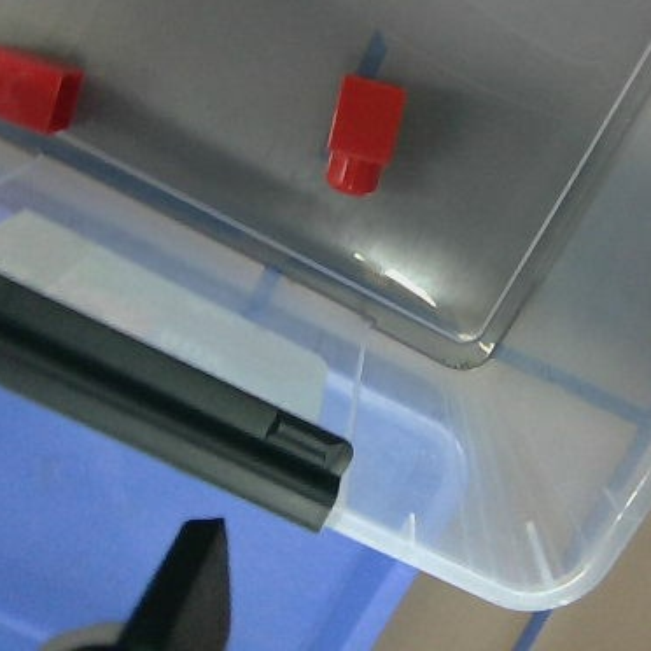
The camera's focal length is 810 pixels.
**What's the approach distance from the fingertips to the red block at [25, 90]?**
Around 0.228m forward.

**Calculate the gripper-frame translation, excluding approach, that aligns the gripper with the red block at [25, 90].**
About 0.195m to the left and 0.101m up.

